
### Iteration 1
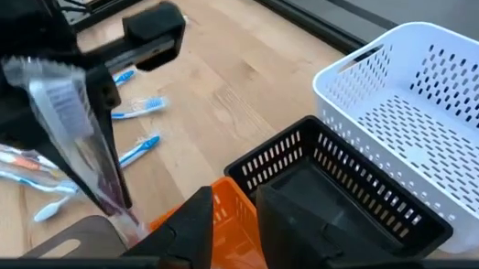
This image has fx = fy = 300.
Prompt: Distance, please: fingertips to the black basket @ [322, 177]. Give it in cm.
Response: 23.8 centimeters.

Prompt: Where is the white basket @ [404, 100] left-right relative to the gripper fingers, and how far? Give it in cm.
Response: Right 22.6 centimeters.


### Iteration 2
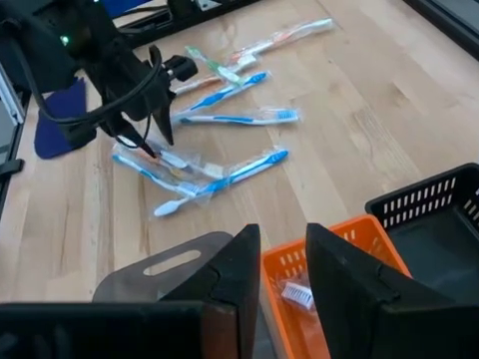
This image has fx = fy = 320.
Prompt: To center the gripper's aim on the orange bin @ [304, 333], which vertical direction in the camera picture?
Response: Down.

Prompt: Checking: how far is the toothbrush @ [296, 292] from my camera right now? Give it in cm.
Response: 28.9 centimeters.

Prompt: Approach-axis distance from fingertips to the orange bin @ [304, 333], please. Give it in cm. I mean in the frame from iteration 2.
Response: 13.1 centimeters.

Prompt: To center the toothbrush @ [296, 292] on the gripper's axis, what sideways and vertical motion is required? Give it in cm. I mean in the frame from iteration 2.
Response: Right 3.2 centimeters, down 14.0 centimeters.

